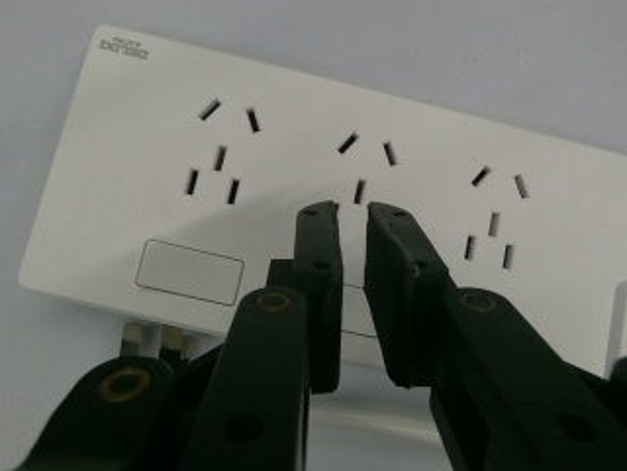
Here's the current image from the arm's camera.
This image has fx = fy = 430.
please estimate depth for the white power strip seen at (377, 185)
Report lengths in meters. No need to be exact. 0.13 m
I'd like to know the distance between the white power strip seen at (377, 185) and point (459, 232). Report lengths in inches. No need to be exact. 1 in
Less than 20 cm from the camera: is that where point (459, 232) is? yes
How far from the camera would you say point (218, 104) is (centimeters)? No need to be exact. 13 cm
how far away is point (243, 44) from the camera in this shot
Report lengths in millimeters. 160 mm
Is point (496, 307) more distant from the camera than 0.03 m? yes
